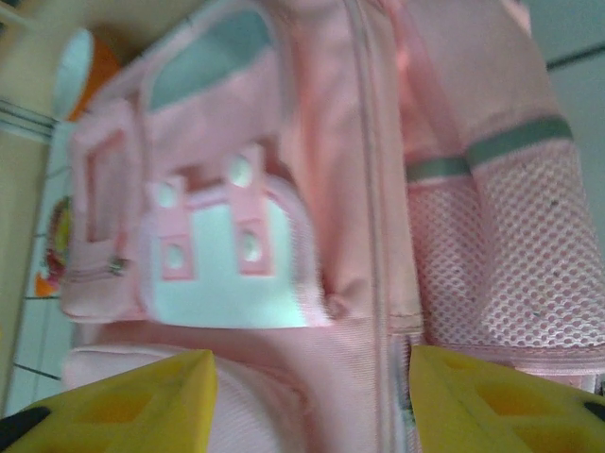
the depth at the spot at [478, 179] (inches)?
5.7 in.
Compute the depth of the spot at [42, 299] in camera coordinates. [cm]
54.2 cm.
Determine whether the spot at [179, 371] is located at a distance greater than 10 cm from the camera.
No.
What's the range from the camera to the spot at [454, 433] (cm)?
6.6 cm.
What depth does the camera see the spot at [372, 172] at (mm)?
150 mm.
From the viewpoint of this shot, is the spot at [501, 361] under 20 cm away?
Yes.
